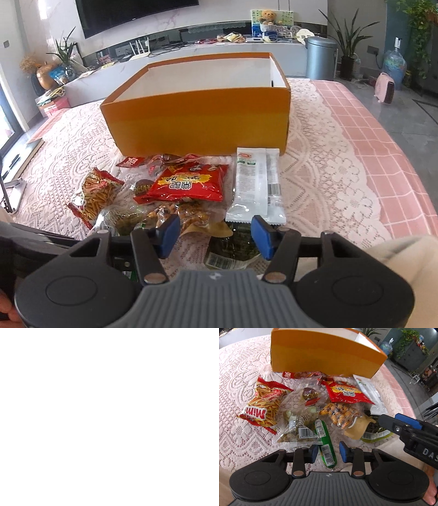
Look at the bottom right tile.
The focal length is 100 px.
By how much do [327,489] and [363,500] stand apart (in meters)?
0.021

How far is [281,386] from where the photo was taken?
157 millimetres

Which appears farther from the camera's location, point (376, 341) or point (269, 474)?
point (376, 341)

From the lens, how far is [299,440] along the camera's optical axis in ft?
0.461

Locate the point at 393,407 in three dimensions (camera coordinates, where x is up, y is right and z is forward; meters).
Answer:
(0.042, 0.221, 0.301)

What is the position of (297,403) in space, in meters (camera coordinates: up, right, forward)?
(0.032, -0.062, 0.196)

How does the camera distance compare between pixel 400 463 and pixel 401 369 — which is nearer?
pixel 400 463

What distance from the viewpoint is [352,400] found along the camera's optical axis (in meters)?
0.176

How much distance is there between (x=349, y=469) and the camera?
168 millimetres

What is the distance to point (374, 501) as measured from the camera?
0.120 ft

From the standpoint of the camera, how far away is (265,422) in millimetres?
132

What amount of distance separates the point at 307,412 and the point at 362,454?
0.117 m

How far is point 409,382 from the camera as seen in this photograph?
1.781 meters

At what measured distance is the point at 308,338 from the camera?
0.150 m

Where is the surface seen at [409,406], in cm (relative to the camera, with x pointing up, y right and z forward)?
(5.7, 36.2, 35.5)

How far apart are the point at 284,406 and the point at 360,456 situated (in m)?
0.162

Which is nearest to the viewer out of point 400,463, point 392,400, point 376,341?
point 400,463

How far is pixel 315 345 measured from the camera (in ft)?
0.555

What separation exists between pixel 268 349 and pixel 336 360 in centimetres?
25.4

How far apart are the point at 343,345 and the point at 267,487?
0.819 ft

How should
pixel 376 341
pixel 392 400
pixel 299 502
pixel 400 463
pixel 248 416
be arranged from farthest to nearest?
pixel 376 341 → pixel 392 400 → pixel 248 416 → pixel 400 463 → pixel 299 502

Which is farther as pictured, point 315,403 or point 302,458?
point 315,403

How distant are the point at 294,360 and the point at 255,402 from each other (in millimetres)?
132
